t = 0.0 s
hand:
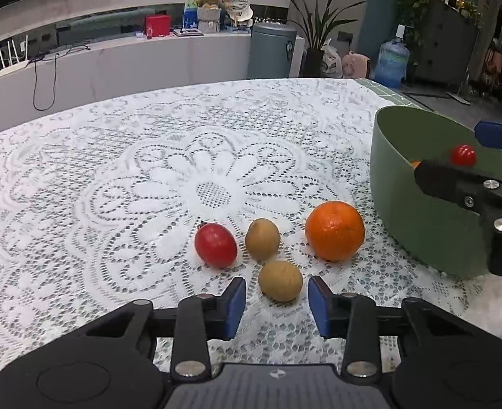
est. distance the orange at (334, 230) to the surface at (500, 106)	5092 millimeters
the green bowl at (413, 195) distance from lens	174 millimeters
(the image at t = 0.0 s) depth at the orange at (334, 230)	192 millimeters
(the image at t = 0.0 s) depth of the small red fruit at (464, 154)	256 millimeters
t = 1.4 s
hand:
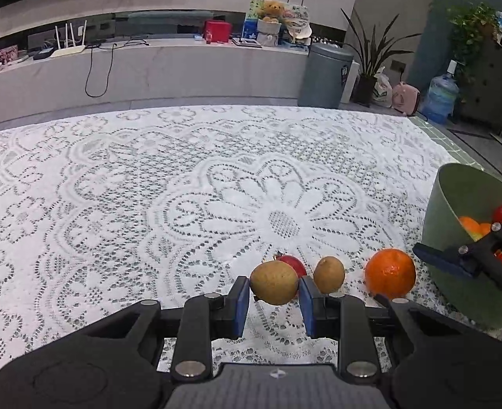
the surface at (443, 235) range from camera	201 millimeters
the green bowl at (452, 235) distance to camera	189 millimeters
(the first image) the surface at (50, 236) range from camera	200 millimeters
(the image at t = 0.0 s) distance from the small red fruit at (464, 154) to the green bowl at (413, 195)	158 millimeters
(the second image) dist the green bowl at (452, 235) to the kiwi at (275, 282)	154 millimeters
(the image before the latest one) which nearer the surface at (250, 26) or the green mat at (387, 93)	the green mat at (387, 93)
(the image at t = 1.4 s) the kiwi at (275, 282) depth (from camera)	143 millimeters
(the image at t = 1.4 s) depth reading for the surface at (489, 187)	271 millimeters
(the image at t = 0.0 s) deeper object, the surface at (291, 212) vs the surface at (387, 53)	the surface at (387, 53)
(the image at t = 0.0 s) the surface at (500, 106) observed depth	3148 millimeters
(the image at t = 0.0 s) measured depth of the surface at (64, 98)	1248 millimeters
